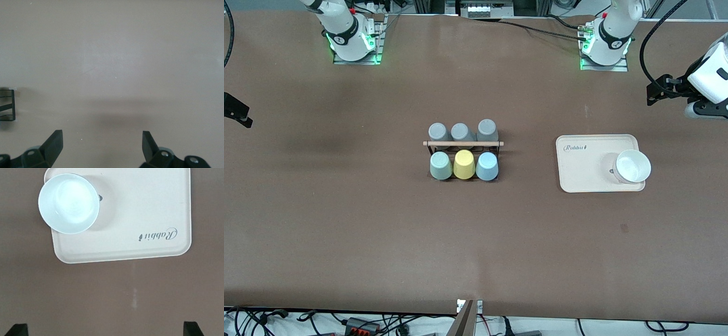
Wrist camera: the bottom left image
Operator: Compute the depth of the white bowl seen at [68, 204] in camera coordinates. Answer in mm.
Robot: 553 millimetres
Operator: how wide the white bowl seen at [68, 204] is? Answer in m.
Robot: 0.117 metres
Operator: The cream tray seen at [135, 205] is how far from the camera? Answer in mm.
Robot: 571 millimetres
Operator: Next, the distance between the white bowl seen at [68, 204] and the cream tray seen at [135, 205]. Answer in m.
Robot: 0.144 metres
